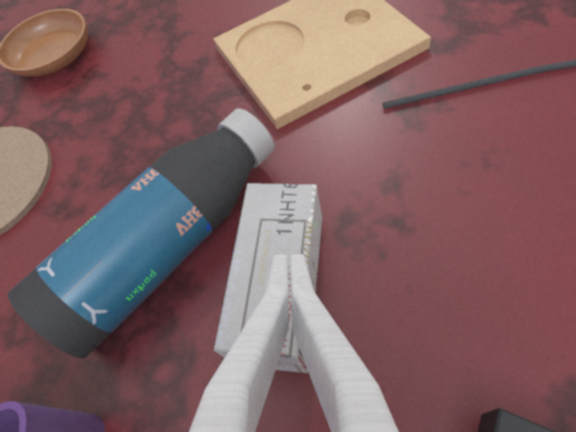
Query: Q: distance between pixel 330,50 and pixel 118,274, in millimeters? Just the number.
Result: 189
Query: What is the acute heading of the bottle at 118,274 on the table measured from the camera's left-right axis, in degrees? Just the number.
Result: 48
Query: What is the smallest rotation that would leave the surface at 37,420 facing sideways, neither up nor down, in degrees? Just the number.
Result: 0
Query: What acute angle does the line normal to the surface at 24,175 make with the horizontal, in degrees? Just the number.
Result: 90
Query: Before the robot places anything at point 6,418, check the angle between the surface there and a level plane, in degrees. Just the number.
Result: 90
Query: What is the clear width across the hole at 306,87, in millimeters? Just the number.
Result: 6
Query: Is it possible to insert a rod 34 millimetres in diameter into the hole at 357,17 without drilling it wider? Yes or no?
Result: no
